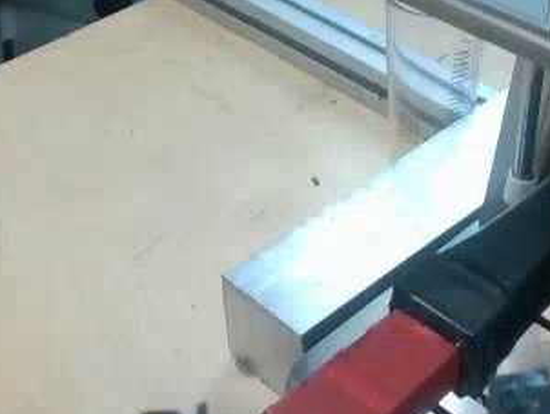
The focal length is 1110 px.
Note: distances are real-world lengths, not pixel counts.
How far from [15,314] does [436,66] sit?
0.23 meters

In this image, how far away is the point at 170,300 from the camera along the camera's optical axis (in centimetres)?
54.3

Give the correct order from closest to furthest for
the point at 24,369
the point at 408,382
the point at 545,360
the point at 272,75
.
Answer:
the point at 408,382, the point at 545,360, the point at 24,369, the point at 272,75

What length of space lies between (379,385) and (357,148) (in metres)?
0.39

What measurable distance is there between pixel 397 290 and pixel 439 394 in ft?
0.09

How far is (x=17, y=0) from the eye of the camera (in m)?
2.13

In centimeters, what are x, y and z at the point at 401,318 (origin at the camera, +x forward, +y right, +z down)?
(25.6, 2.9, 2.6)

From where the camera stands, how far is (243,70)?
2.278ft

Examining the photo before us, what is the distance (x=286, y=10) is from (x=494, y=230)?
1.440ft

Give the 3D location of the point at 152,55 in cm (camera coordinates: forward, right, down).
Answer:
(71.1, -7.8, -9.6)

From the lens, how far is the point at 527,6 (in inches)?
10.75

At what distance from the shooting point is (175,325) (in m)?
0.53

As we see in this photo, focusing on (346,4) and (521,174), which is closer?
(521,174)

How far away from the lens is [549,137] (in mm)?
442

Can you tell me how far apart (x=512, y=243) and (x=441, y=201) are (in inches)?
9.34

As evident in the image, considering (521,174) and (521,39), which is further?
(521,174)

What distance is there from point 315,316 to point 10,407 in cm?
14.6

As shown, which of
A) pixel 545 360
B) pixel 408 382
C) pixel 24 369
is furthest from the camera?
pixel 24 369

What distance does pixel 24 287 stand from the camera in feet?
1.82

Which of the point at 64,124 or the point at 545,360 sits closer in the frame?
the point at 545,360

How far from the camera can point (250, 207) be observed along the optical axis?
59.3cm

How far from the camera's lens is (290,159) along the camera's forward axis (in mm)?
622

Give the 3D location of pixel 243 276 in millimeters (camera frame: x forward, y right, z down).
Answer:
(477, -14, 30)
